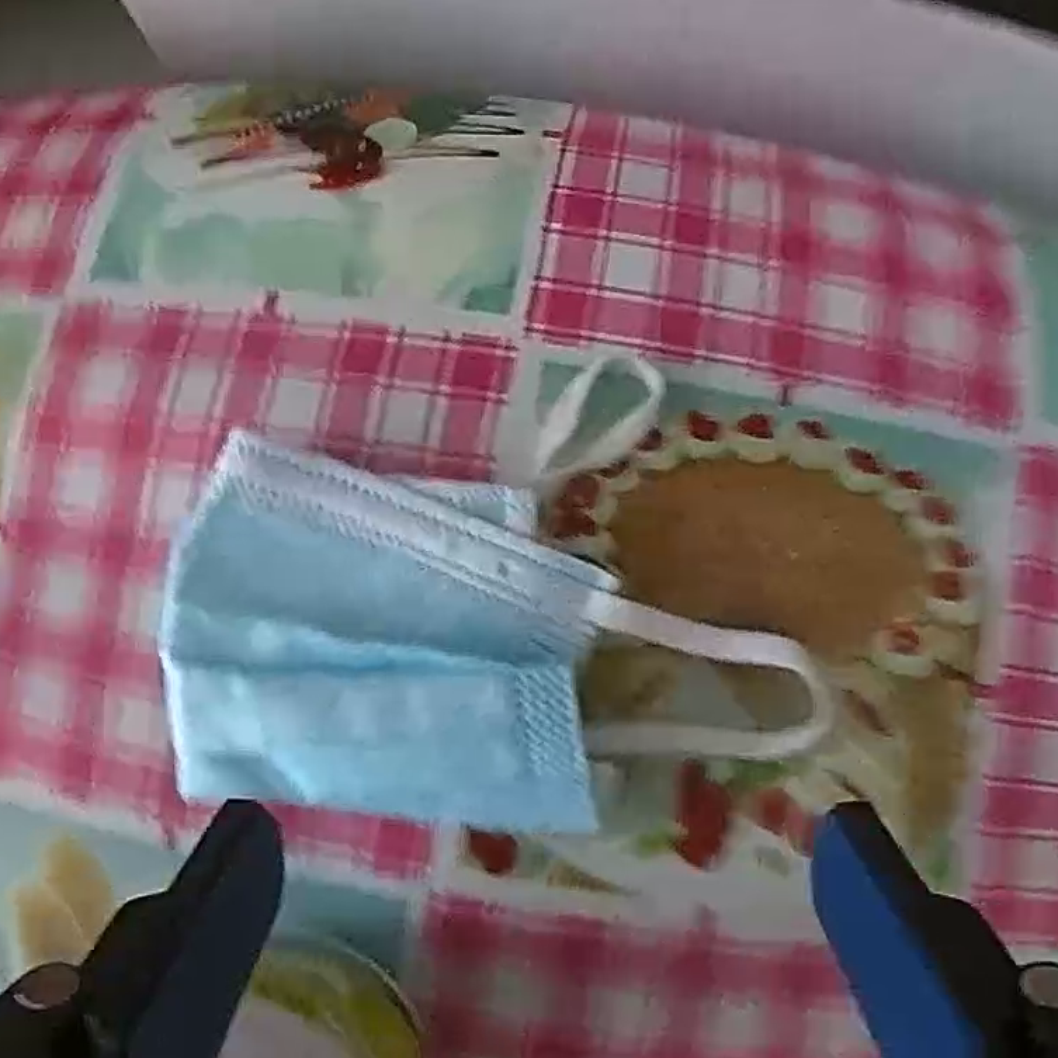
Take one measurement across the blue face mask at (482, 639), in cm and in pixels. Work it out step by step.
Actual size ~ 13.8 cm
Edge pixels: (164, 611), (816, 670)
Apparent size = sqrt((816 - 164)**2 + (670 - 611)**2) = 655 px
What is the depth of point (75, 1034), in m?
0.07
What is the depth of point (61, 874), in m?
0.17
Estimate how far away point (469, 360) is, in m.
0.19
